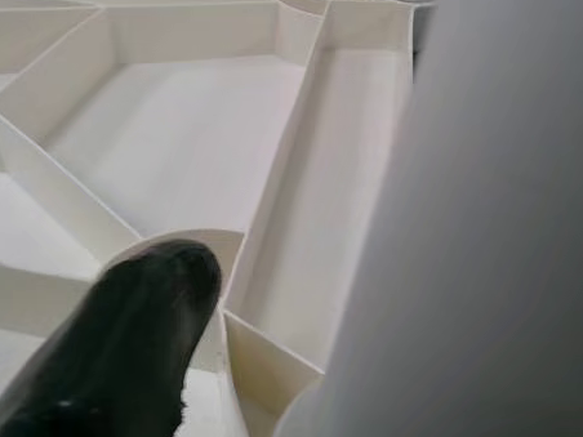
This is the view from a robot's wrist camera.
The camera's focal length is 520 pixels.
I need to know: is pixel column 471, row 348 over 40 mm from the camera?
Yep
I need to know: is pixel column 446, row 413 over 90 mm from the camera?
Nope
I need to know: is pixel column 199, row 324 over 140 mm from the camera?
Nope
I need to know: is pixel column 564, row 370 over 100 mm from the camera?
Nope
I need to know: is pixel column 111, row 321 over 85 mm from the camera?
Nope
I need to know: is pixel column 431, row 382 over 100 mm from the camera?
Nope
